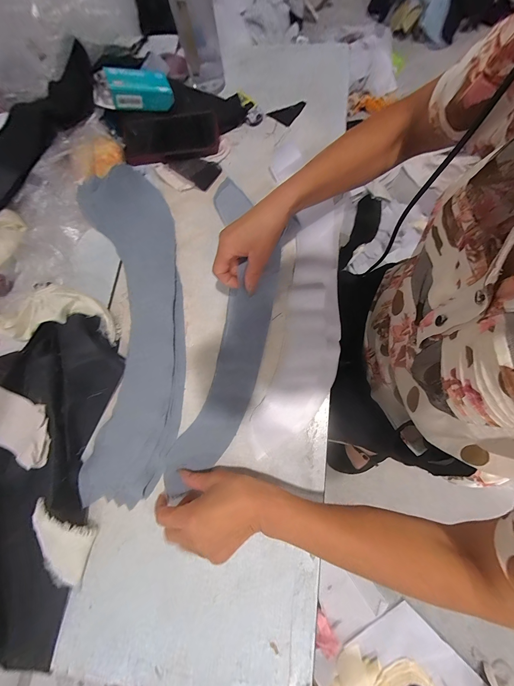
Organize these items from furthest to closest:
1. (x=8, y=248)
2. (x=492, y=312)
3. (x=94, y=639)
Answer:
(x=8, y=248) → (x=94, y=639) → (x=492, y=312)

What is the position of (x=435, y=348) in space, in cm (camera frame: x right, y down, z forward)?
(16.7, 0.5, 24.9)

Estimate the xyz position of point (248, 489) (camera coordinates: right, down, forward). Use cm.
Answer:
(-0.9, 15.6, 28.3)

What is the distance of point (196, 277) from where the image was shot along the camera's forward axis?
41.1 centimetres

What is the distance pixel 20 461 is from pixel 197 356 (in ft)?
0.779

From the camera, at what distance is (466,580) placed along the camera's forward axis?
207mm

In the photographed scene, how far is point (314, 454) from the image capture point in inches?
13.32

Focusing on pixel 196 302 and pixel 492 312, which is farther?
pixel 196 302

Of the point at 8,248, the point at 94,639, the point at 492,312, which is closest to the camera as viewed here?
the point at 492,312

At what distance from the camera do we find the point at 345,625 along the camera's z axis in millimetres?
642

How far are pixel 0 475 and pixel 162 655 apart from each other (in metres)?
0.281

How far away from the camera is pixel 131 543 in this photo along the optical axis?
335 millimetres

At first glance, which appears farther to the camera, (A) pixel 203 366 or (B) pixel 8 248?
(B) pixel 8 248

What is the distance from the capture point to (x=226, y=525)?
264mm

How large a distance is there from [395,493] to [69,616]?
72.2 centimetres

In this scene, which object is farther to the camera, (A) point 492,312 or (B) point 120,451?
(B) point 120,451

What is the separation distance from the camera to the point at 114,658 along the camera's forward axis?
0.305m

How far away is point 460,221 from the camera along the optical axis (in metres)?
0.217

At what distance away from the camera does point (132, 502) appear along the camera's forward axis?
0.340 m

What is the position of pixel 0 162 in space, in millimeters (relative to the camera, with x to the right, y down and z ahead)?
(-378, -266, 392)

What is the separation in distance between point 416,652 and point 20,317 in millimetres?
1052

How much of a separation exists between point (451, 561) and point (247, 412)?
23.7cm

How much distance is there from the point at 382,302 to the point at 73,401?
1.543 feet
